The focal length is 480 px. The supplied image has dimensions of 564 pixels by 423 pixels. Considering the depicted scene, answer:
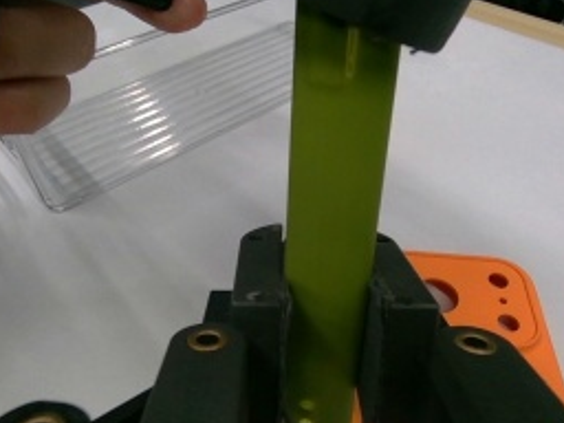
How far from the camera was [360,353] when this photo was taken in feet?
0.28

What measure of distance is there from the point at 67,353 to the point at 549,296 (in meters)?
0.20

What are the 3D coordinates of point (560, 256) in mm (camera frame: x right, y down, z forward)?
(127, 21, 221)

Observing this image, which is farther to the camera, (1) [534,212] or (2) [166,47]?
(2) [166,47]

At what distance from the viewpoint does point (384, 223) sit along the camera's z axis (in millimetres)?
239

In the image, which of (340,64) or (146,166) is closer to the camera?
(340,64)

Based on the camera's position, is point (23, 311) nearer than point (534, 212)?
Yes

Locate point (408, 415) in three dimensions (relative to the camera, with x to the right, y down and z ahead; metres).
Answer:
(0.020, 0.032, 0.075)

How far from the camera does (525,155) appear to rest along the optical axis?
276mm

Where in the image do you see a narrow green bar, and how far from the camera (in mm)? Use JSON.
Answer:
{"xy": [333, 239], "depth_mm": 78}

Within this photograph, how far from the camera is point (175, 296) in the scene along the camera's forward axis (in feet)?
0.68

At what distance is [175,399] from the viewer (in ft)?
0.18

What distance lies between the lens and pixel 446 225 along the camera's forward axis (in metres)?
0.24

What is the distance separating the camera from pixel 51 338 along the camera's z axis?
0.635ft

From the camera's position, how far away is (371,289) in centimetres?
8.0

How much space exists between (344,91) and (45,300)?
0.613 ft

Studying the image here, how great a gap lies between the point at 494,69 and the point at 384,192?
0.16 meters

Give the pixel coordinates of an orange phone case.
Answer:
(481, 318)

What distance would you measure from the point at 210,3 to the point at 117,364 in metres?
0.37
